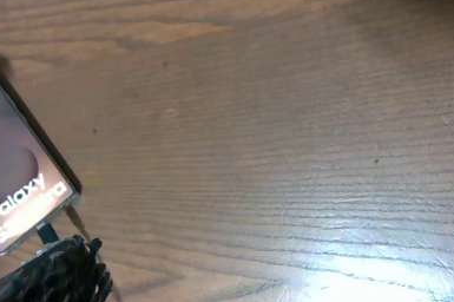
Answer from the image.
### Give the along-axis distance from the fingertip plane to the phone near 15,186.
210 mm.

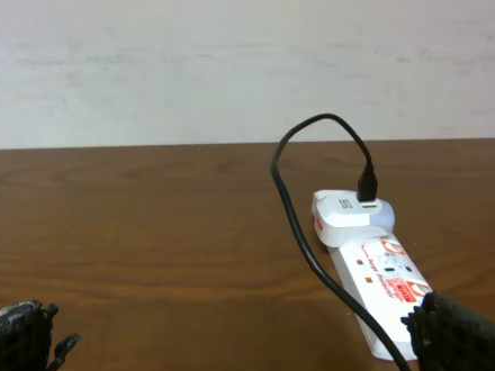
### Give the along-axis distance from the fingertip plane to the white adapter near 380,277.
177 mm.

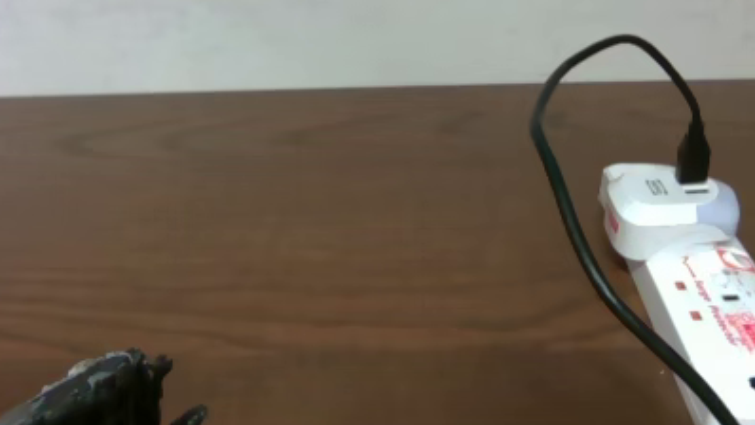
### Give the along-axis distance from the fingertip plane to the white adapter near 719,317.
172 mm.

